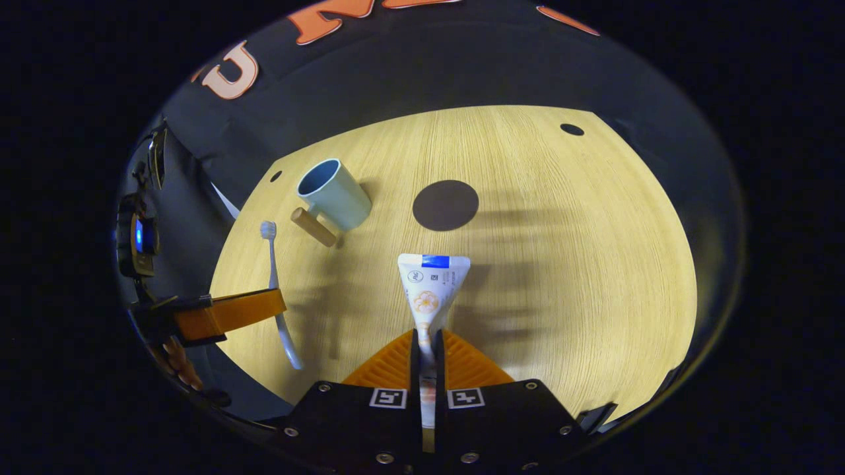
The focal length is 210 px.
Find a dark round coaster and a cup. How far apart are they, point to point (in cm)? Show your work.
Dark round coaster: pixel (447, 198), depth: about 26.8 cm
Cup: pixel (330, 190), depth: about 22.4 cm
Offset across the image: about 14.0 cm
Depth offset = 26.8 - 22.4 = 4.4 cm
Total distance = sqrt(offset across the image^2 + depth offset^2) = sqrt(14.0^2 + 4.4^2) = 14.7 cm
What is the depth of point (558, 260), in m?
0.190
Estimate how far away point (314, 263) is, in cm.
28.2
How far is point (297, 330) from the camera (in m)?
0.234
